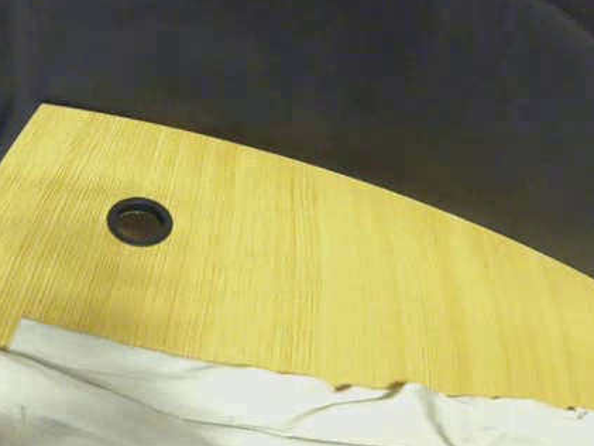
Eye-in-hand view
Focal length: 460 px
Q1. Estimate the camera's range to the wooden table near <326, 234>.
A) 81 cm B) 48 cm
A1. B) 48 cm

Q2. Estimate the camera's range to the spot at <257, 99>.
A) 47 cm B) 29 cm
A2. A) 47 cm

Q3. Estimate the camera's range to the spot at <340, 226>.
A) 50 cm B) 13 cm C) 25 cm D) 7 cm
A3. A) 50 cm

